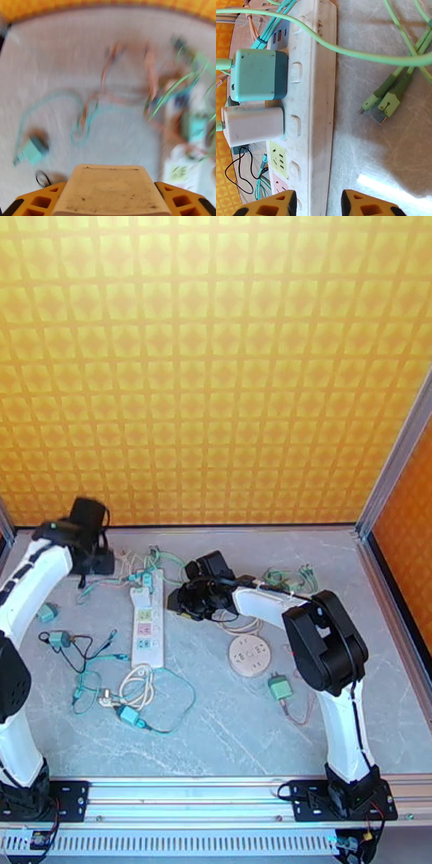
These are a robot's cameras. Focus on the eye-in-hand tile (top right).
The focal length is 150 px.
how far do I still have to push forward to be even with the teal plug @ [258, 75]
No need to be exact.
5 centimetres or so.
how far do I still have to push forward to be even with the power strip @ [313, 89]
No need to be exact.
4 centimetres or so.
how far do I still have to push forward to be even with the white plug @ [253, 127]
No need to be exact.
4 centimetres or so.
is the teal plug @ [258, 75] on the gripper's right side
no
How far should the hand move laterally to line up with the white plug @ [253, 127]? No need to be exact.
Best guess: 5 centimetres left.
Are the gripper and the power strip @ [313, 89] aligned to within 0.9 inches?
no
